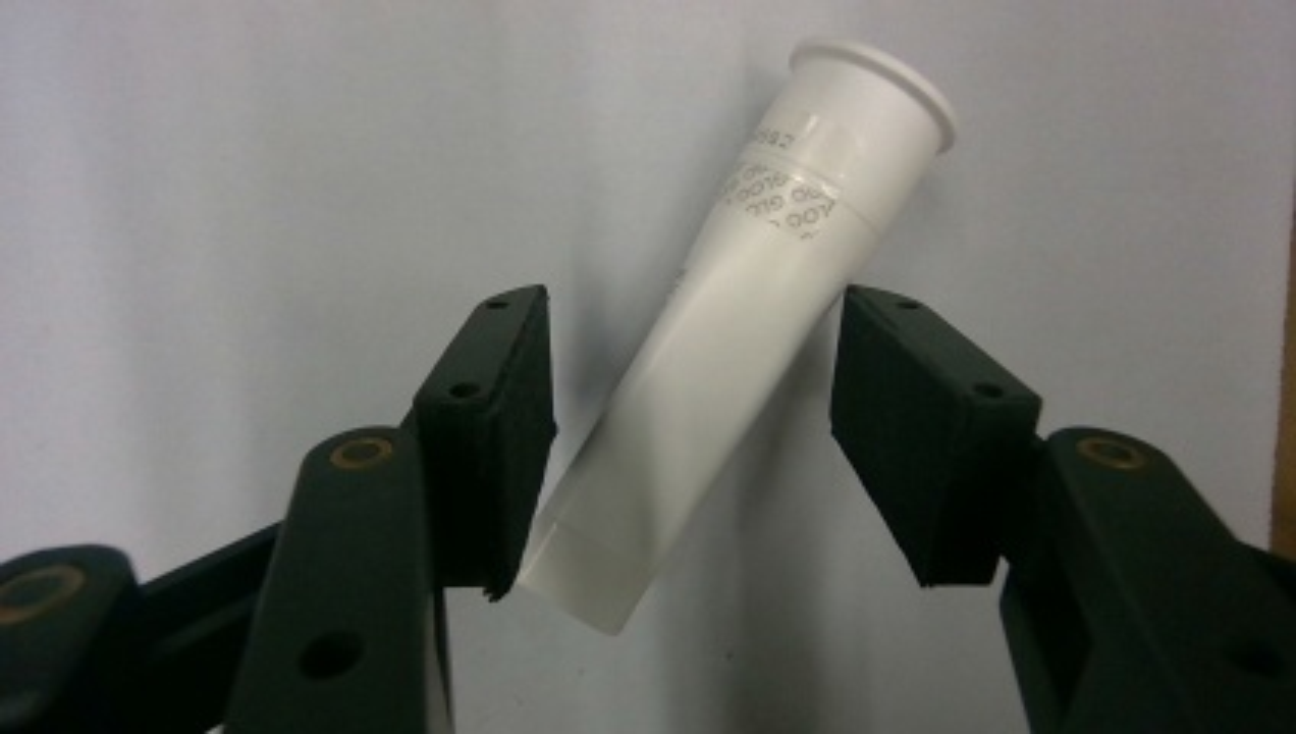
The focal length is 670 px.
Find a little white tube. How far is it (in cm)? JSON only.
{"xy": [851, 133], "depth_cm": 8.7}
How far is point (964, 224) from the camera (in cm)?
11.2
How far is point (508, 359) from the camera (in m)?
0.08
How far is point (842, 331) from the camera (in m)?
0.10
